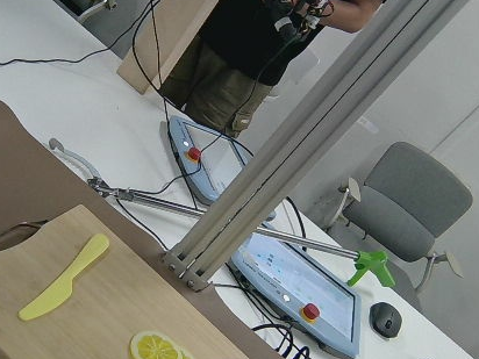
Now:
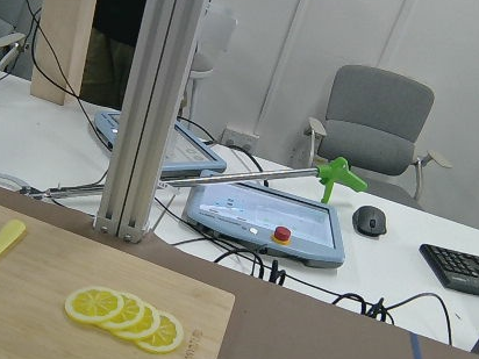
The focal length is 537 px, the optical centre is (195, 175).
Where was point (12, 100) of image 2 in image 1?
[100, 74]
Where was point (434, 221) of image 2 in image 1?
[440, 338]
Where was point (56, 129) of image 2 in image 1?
[132, 120]
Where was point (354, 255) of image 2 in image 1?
[363, 351]
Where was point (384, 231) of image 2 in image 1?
[395, 335]
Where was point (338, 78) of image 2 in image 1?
[391, 151]
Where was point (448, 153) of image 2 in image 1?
[462, 261]
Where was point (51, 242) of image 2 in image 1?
[127, 268]
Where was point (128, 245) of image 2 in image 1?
[189, 292]
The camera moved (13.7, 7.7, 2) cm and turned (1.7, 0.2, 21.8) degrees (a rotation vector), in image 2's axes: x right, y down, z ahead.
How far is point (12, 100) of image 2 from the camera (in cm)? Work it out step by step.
In image 1: (100, 74)
Lens distortion: small
Without the rotation = (100, 74) rotated by (-1.7, -0.2, -21.8) degrees = (71, 133)
Disparity in x = 71 - 12 = 59 px
Pixels from centre = 71 - 195 = -124 px
Depth = (focal length * move right - pixels from centre * move ahead) / disparity = (537 * 13.7 - (-124) * 2) / 59 = (7356.9 - (-248)) / 59 = 7604.9 / 59 = 128.9 cm
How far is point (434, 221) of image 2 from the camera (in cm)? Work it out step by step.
In image 1: (440, 338)
Lens distortion: small
Without the rotation = (440, 338) rotated by (-1.7, -0.2, -21.8) degrees = (486, 252)
Disparity in x = 486 - 434 = 52 px
Pixels from centre = 486 - 195 = 291 px
Depth = (focal length * move right - pixels from centre * move ahead) / disparity = (537 * 13.7 - 291 * 2) / 52 = (7356.9 - 582) / 52 = 6774.9 / 52 = 130.3 cm
